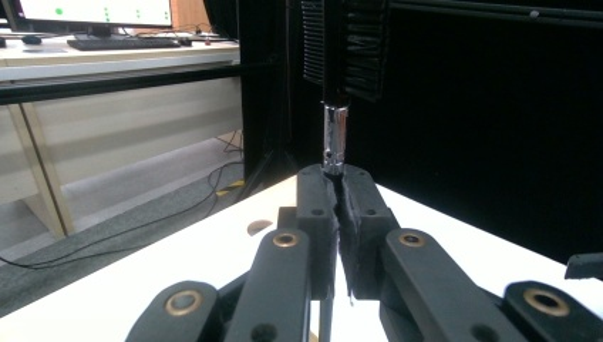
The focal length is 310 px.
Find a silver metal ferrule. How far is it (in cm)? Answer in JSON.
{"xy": [336, 114], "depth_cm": 9.2}
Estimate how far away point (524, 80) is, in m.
0.902
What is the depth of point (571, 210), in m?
0.939
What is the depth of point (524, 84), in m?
0.905
